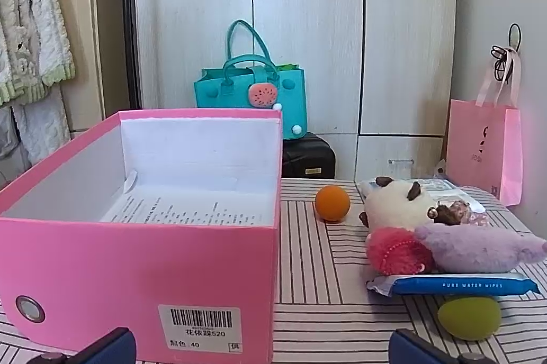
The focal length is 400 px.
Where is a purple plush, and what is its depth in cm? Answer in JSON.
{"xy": [479, 250], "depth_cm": 25.9}
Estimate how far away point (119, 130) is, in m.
0.455
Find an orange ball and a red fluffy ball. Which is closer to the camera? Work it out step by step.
Orange ball: pixel (332, 203), depth ≈ 42.8 cm
Red fluffy ball: pixel (392, 253), depth ≈ 28.9 cm
Comparison: 28.9 < 42.8
Closer: red fluffy ball
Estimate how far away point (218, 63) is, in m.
1.118
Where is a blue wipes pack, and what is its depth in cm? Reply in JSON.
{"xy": [463, 284], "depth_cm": 25.7}
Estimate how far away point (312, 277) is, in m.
0.352
